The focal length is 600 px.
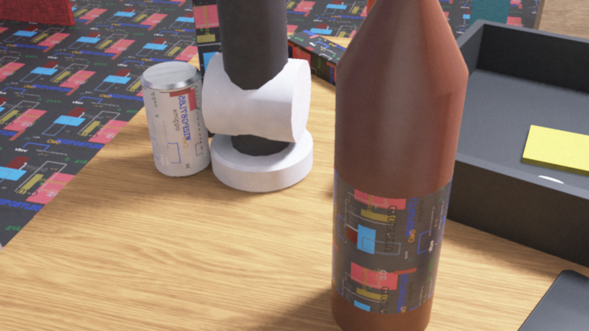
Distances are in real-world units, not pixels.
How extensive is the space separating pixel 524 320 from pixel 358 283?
16.3cm

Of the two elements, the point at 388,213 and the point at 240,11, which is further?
the point at 240,11

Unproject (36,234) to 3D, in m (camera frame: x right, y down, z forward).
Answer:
(-0.269, 0.072, 0.629)

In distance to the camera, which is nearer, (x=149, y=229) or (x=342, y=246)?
(x=342, y=246)

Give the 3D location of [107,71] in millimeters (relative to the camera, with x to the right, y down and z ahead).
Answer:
(-824, -415, 2655)

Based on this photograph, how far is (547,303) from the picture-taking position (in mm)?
526

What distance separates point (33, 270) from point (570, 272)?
0.509 m

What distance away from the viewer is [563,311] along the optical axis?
51.8 cm

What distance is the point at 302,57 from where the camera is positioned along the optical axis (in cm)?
93.4

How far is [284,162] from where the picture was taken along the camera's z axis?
668 mm

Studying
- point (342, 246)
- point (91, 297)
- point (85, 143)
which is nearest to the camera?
point (342, 246)

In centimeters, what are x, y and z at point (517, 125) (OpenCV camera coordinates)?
(29.1, -5.3, 78.6)

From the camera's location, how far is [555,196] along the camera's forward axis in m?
0.555

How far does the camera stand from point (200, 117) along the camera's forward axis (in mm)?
680

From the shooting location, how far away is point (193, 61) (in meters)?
0.977

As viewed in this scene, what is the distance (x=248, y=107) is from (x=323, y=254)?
0.173m

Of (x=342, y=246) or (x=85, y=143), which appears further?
(x=85, y=143)

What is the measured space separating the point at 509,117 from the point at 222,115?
396 mm

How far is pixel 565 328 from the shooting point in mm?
503

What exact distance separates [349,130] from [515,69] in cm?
58.5

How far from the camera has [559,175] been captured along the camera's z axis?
2.269 feet

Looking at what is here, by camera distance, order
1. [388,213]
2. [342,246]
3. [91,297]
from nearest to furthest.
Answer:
[388,213] < [342,246] < [91,297]

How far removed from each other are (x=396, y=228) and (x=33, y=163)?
1893mm
